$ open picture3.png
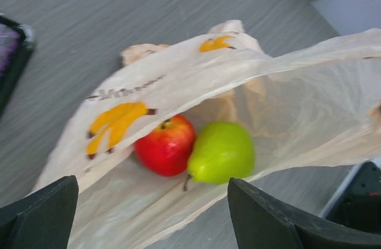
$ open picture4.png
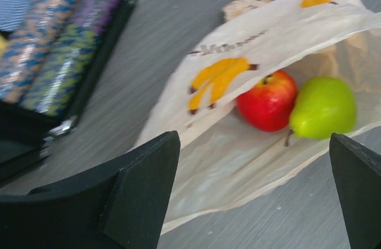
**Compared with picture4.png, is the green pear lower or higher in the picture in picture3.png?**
lower

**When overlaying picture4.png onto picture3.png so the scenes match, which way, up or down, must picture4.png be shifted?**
down

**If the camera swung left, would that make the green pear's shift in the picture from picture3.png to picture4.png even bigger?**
yes

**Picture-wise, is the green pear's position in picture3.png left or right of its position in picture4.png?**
left

